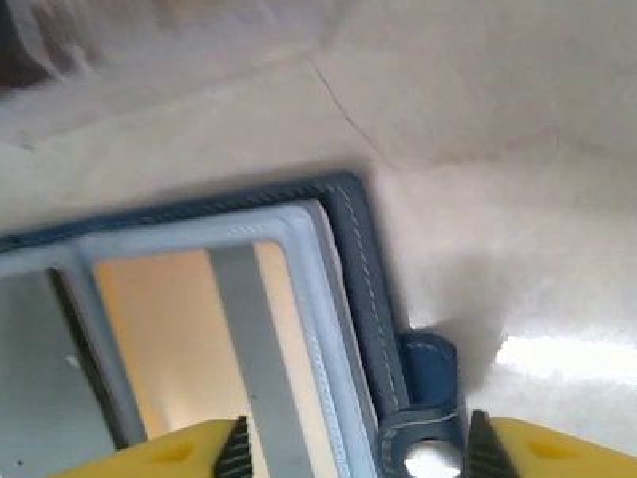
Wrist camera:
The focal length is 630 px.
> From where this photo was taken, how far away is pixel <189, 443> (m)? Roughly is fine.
0.08m
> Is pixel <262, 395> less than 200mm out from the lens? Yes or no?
yes
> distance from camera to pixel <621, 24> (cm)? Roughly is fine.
11cm
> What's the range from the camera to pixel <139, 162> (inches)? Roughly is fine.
6in
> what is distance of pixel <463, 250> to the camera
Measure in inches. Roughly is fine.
5in
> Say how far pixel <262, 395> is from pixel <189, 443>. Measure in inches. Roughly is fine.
3in
